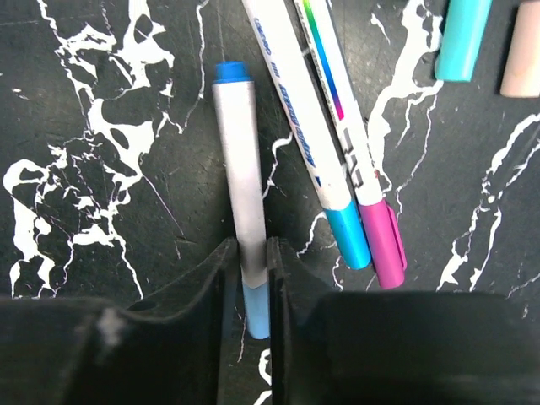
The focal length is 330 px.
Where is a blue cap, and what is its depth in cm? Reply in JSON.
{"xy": [229, 72], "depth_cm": 11.6}
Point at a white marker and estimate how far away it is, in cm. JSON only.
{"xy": [268, 17], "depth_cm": 10.9}
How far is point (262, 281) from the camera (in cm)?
14.9
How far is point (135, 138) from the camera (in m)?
0.136
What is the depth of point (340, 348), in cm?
3.1
